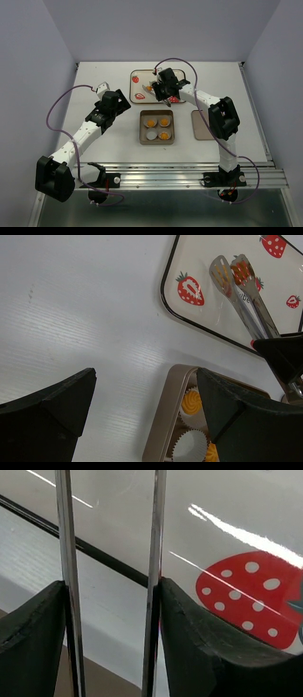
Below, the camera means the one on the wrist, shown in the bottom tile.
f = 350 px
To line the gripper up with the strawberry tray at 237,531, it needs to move 7.3 centimeters to the right.
